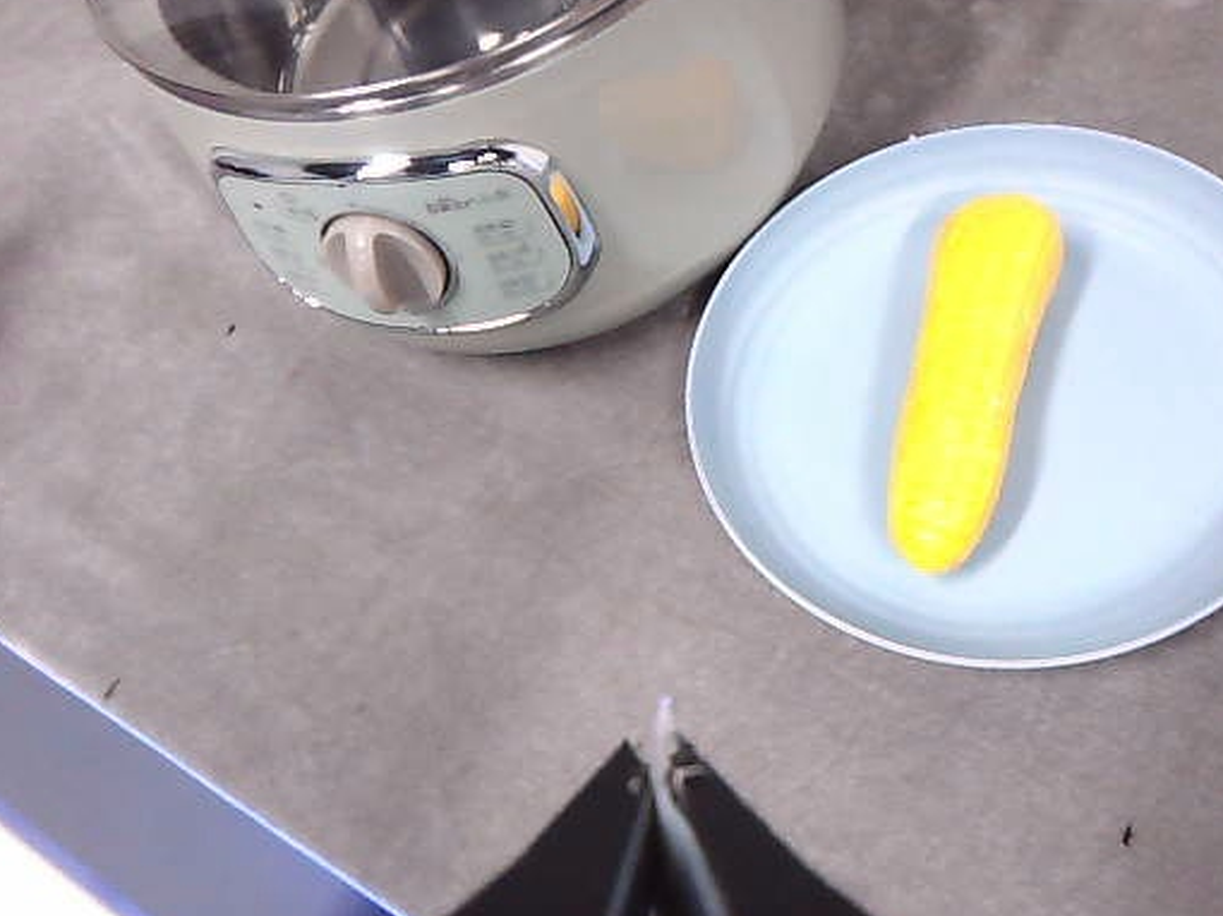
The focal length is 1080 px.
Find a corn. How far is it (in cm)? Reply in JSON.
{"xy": [972, 380], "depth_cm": 33.3}
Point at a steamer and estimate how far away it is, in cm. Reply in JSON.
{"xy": [663, 152], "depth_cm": 33.8}
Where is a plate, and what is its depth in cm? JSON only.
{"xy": [1202, 392], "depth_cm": 35.3}
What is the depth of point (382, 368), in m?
0.435
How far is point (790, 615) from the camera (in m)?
0.355
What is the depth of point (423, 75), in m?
0.298
